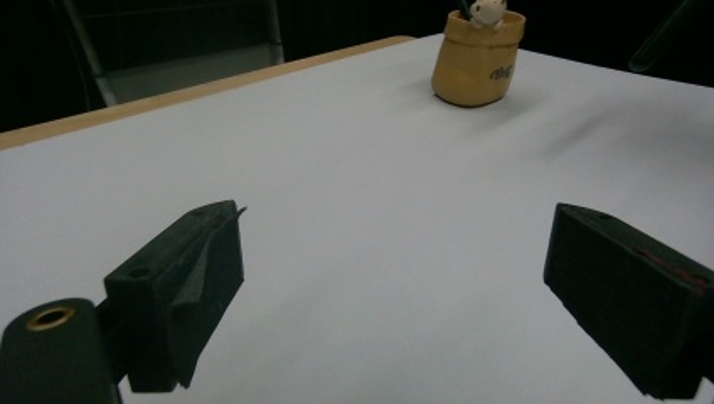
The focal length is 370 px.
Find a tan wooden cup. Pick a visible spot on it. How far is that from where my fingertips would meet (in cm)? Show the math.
Where the fingertips would meet: at (388, 226), depth ~ 11.4 cm
Tan wooden cup: at (474, 68), depth ~ 34.6 cm
Forward = object depth - fingertip depth = 34.6 - 11.4 = 23.2 cm
Right of the fingertips ~ 10.1 cm
Down from the fingertips ~ -13.5 cm
Straight-line distance = sqrt(forward**2 + right**2 + down**2) = sqrt(23.2**2 + 10.1**2 + (-13.5)**2) = 28.7 cm
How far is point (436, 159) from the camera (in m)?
0.29
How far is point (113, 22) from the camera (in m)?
1.34
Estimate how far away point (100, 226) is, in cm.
23.0
